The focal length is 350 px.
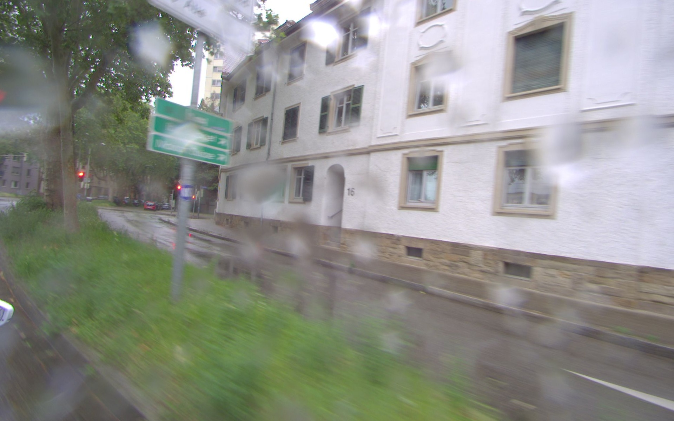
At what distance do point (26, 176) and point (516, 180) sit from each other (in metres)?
99.0

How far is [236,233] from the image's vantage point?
58.7 feet

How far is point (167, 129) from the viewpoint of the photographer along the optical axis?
13.2 feet

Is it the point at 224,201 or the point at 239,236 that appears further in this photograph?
the point at 224,201

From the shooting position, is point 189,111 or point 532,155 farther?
point 532,155

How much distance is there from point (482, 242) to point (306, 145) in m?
9.37

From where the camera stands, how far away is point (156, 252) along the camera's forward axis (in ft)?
23.0

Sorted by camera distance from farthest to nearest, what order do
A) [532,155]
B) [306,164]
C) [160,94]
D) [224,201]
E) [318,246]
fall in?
[224,201] → [306,164] → [318,246] → [532,155] → [160,94]

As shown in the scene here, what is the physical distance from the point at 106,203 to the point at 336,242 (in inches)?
2222

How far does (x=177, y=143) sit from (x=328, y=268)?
20.0 feet

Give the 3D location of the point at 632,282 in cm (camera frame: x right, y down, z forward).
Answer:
(606, 125, 715)

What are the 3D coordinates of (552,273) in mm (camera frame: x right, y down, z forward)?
(5058, 1228, 8190)

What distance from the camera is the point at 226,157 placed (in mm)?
4466

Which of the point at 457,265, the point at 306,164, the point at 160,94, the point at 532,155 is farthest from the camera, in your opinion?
the point at 306,164

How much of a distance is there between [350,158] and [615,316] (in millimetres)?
9686

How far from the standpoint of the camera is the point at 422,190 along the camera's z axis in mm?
11404

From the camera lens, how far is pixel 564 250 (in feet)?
26.6

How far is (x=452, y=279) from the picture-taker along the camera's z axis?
8704mm

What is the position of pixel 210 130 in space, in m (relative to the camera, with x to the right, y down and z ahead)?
(-1.62, -1.09, 4.40)

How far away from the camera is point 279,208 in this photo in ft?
57.7

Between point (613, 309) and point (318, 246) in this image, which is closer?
point (613, 309)

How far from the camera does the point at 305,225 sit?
51.1ft

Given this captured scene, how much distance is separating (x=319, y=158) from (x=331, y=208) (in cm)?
220
